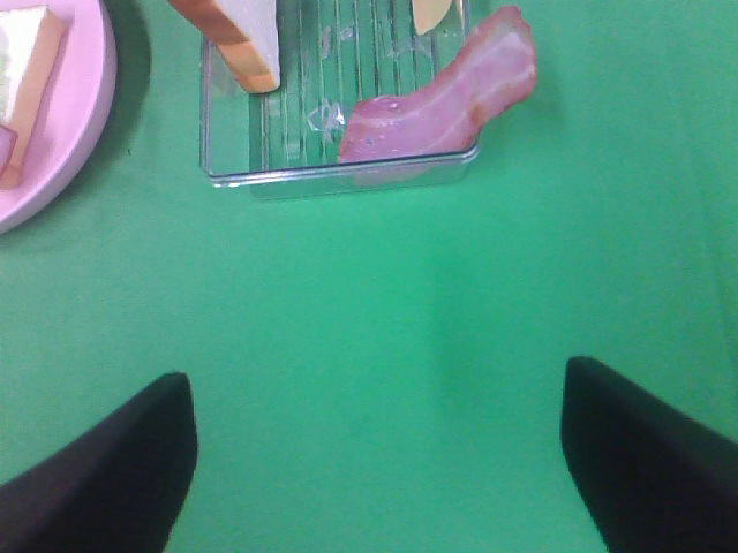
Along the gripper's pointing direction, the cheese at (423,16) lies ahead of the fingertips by 246mm.
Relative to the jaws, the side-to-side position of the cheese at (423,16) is 35mm right.
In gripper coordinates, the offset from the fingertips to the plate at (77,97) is 165mm left, 38mm up and 254mm forward.
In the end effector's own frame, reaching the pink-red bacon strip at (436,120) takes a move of 35mm right, 35mm up and 175mm forward.
